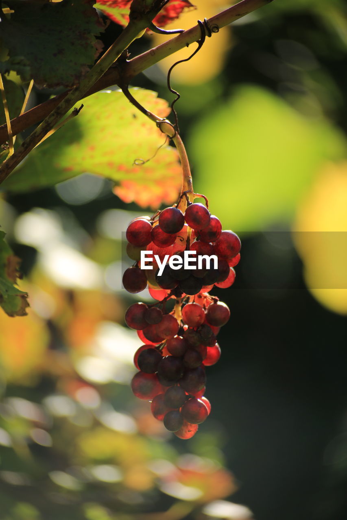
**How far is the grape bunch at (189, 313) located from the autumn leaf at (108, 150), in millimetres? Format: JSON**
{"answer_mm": 125}

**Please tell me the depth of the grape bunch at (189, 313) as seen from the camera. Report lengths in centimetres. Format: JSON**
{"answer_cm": 36}

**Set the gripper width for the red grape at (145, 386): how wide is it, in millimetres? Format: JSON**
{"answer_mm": 16}

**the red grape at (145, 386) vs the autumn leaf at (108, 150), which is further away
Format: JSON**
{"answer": "autumn leaf"}

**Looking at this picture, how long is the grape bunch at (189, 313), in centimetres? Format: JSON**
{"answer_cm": 12}

